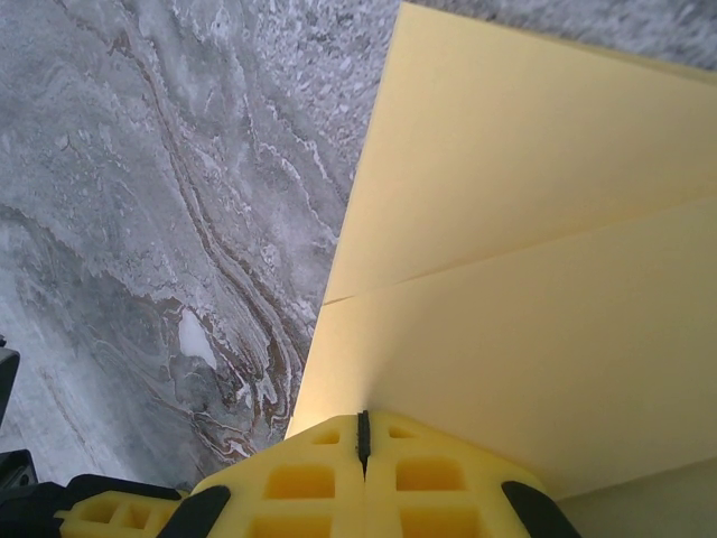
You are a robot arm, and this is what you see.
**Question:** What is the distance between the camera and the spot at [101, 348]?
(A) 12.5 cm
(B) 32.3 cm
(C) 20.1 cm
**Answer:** C

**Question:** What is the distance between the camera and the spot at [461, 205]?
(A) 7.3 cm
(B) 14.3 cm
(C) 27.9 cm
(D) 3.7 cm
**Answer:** A

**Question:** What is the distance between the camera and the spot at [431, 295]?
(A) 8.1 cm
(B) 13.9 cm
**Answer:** A

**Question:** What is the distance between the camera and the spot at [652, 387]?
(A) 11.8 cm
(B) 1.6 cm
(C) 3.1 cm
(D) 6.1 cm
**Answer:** D

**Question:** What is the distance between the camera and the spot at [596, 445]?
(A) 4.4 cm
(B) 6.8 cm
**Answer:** B

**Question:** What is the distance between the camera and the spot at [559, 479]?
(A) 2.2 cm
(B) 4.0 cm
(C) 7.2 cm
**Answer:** C

